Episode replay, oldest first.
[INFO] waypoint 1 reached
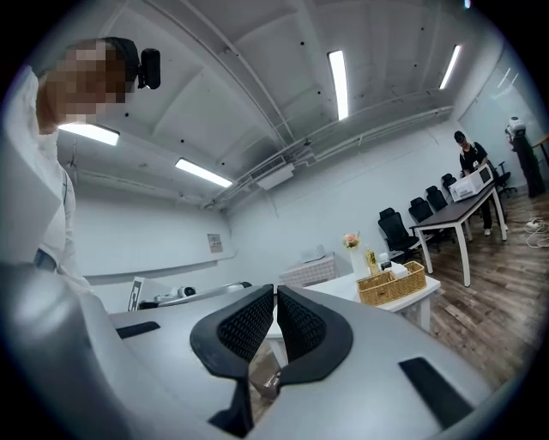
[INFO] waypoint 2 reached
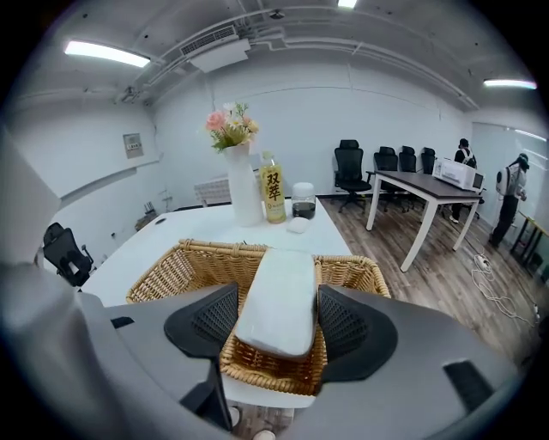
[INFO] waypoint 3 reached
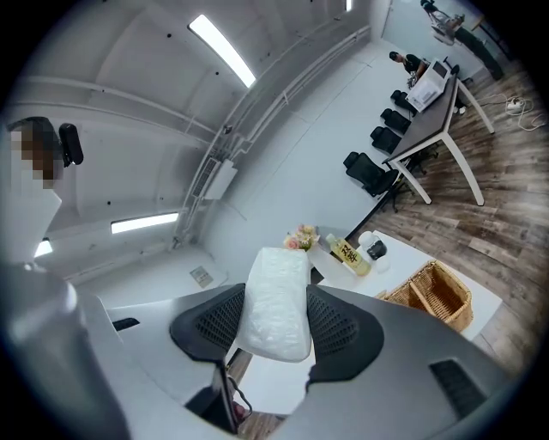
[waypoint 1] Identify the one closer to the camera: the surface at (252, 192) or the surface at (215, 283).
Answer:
The surface at (215, 283)
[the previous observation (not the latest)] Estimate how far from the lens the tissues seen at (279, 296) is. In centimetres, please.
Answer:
9 centimetres
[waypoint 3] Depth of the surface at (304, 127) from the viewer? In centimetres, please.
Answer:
227 centimetres
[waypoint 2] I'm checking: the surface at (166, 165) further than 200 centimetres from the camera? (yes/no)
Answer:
Yes
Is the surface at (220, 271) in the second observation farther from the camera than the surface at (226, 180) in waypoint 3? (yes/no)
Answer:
No
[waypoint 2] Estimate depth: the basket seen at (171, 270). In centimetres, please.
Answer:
18 centimetres
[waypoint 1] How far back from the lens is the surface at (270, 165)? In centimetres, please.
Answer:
260 centimetres
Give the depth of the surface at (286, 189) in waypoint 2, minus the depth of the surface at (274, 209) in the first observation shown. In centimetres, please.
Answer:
-93 centimetres
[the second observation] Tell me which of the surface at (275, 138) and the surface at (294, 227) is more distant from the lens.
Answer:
The surface at (275, 138)
